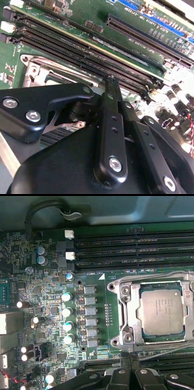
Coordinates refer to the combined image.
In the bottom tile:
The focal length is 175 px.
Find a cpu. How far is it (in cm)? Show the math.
Position in the image: (162, 312)
Endpoints: (136, 313), (182, 311)
Size in pixels = √((182 - 136)² + (313 - 311)²) = 46 px
True size ≈ 4.4 cm
Depth = focal length × true size / size in pixels = 175 × 4.4 / 46 = 16.7 cm
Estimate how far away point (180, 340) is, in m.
0.169
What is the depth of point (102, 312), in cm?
17.3
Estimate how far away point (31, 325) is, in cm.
17.0
